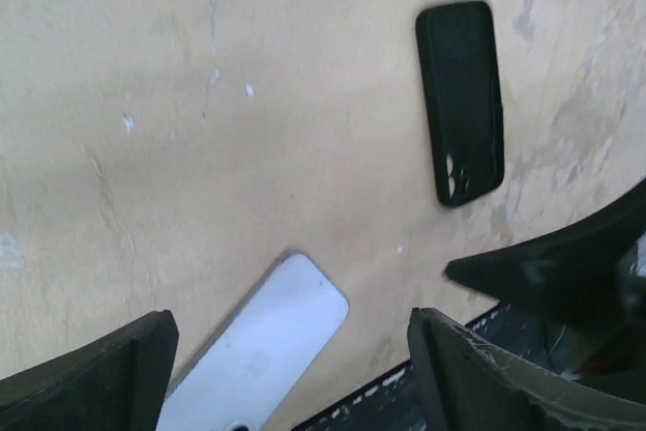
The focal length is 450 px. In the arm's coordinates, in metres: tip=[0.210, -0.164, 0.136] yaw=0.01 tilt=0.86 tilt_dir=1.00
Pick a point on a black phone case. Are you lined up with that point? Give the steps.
Black phone case: at (454, 25)
Spot straight below the gripper: (183, 258)
Error right in the picture ≈ 0.205 m
Error up in the picture ≈ 0.160 m
Picture right, in the arm's axes = (cos(yaw), sin(yaw)) = (cos(0.01), sin(0.01)) = (1.000, 0.010)
Picture up, in the arm's axes = (-sin(yaw), cos(yaw)) = (-0.010, 1.000)
Move = error right · picture right + error up · picture up = 0.205 · (1.000, 0.010) + 0.160 · (-0.010, 1.000) = (0.203, 0.162) m
Target = tip + move = (0.210, -0.164) + (0.203, 0.162) = (0.413, -0.002) m
Distance to move = √(0.203² + 0.162²) = 0.260 m
Lined up (within 0.02 m)? 0.260 ≥ 0.02, so no
